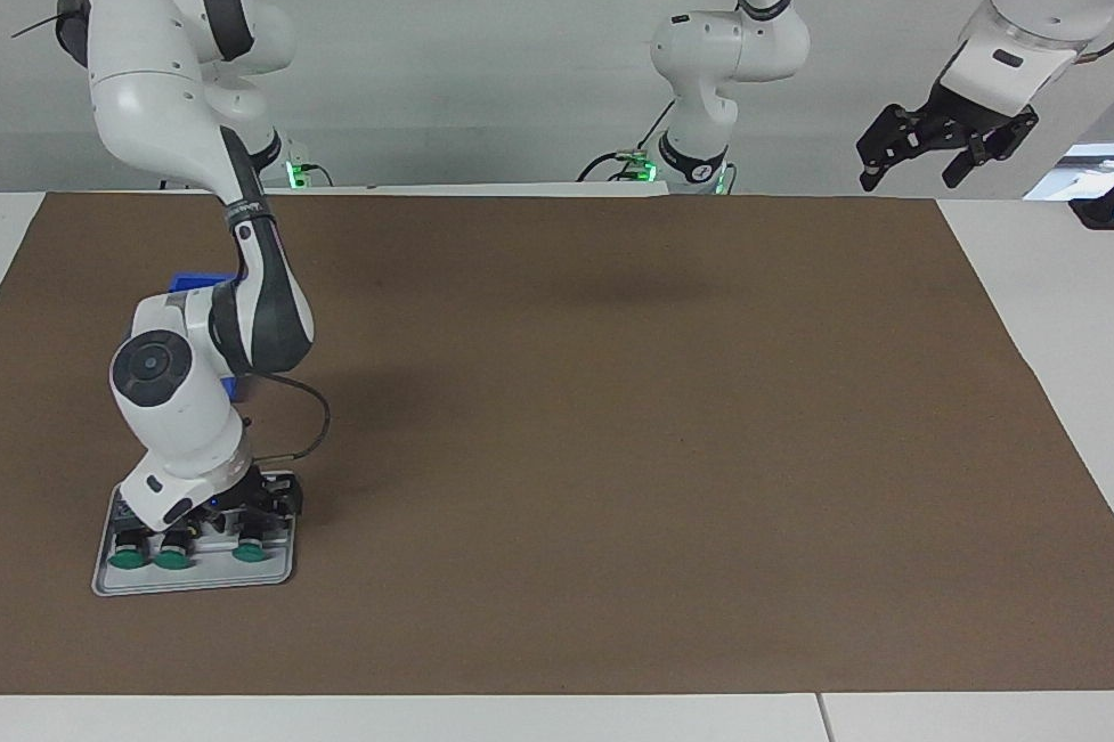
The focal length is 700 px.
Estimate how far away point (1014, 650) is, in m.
0.822
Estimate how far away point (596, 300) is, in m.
1.111
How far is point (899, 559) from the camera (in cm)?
87.9
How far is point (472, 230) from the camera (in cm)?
119.9
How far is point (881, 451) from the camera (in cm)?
96.5
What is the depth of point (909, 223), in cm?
122.4
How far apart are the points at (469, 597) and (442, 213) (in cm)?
64.4
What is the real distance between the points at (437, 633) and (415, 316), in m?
0.464
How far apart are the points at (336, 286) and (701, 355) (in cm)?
57.3
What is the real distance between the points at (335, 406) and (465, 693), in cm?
41.0
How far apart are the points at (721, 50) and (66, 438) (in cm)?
112.5
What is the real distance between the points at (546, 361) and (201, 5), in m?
0.638
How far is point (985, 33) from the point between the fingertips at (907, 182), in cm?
21.1
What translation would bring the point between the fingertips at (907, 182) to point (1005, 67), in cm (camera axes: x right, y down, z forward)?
-4.7, -4.9, -20.0
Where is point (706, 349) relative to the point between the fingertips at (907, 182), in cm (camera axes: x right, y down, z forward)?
-11.6, 18.8, 29.8
